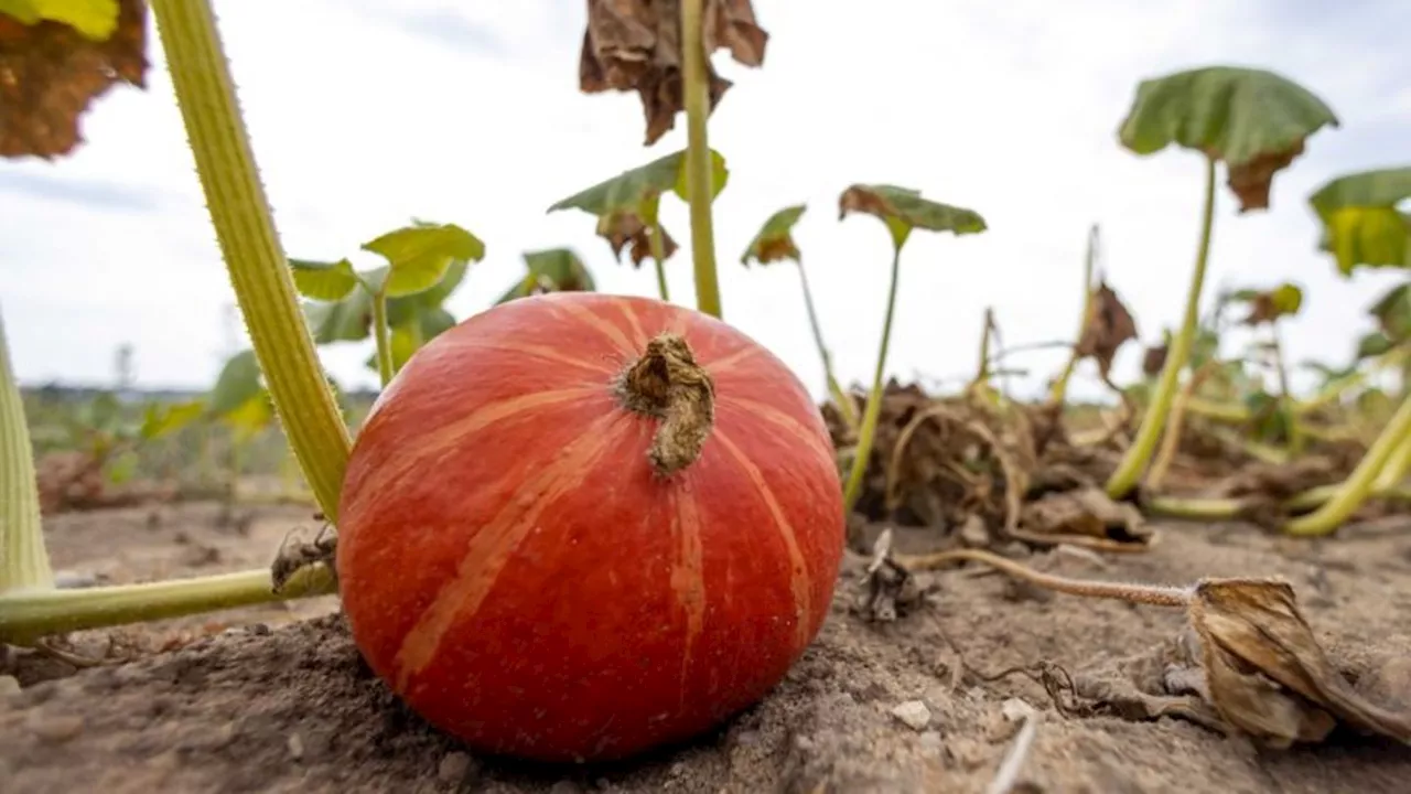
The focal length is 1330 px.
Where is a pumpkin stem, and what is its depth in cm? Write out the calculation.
Pixel: (670, 401)
Opposite edges: (659, 336), (684, 468)
Apparent size = √((684 - 659)² + (468 - 336)²) = 134 px
Actual size ≈ 5.1 cm
Distance from the camera = focal length × actual size / apparent size = 1330 × 5.1 / 134 = 50.6 cm
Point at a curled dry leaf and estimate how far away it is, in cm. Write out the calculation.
Pixel: (1105, 328)
Opposite edges: (1102, 376), (1111, 288)
Apparent size = √((1111 - 1102)² + (376 - 288)²) = 88 px
Actual size ≈ 6.0 cm
Distance from the camera = focal length × actual size / apparent size = 1330 × 6.0 / 88 = 90.7 cm
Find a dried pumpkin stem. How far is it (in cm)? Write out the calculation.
Pixel: (1056, 582)
Opposite edges: (901, 554), (1188, 602)
Apparent size = √((1188 - 901)² + (602 - 554)²) = 291 px
Actual size ≈ 13.0 cm
Distance from the camera = focal length × actual size / apparent size = 1330 × 13.0 / 291 = 59.4 cm
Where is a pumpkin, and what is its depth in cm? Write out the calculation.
Pixel: (585, 526)
Opposite edges: (341, 586), (836, 467)
Apparent size = √((836 - 341)² + (586 - 467)²) = 509 px
Actual size ≈ 19.5 cm
Distance from the camera = focal length × actual size / apparent size = 1330 × 19.5 / 509 = 51.0 cm
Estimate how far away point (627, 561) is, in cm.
49.2
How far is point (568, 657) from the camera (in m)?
0.49
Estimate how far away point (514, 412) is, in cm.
51.7
